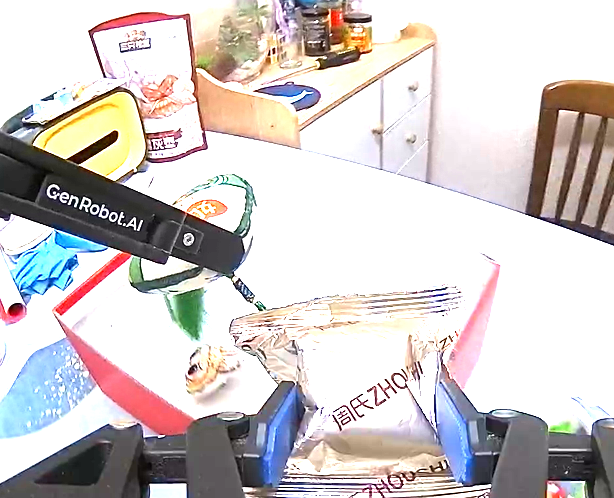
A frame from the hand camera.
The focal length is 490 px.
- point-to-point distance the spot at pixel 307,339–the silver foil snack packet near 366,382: 2.4 centimeters.
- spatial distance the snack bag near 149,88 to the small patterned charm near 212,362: 45.4 centimeters.
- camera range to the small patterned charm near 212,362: 38.7 centimeters.
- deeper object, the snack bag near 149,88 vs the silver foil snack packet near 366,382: The snack bag.
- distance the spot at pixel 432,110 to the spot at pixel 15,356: 111.9 centimeters.
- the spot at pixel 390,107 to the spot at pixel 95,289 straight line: 78.8 centimeters.
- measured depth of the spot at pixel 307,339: 14.7 centimeters.
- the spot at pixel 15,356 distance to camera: 44.8 centimeters.
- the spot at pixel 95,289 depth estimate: 36.9 centimeters.
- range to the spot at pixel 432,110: 123.0 centimeters.
